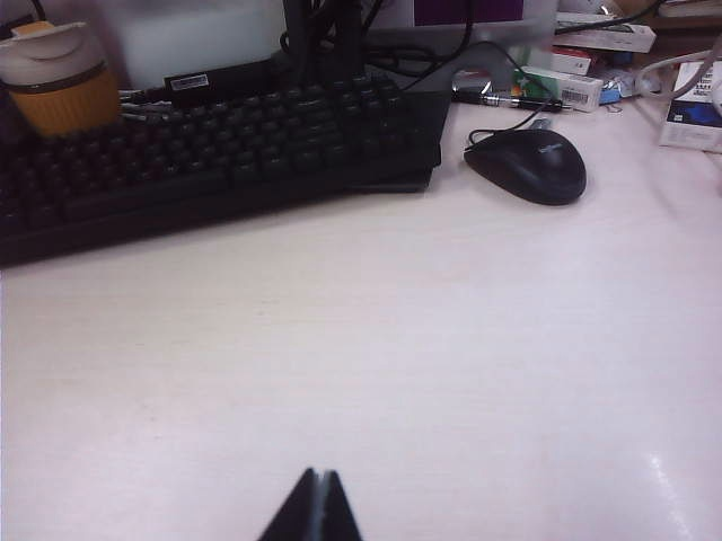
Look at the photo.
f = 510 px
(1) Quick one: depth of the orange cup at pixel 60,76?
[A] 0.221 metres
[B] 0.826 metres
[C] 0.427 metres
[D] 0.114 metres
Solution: C
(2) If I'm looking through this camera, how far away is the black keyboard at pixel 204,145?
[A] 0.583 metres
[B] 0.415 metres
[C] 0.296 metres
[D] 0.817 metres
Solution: B
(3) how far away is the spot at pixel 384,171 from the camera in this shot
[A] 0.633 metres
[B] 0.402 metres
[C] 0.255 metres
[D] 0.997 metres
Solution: B
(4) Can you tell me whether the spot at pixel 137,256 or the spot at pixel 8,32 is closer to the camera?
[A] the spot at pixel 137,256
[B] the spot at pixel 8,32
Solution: A
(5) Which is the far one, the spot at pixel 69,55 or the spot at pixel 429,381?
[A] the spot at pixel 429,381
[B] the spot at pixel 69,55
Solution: B
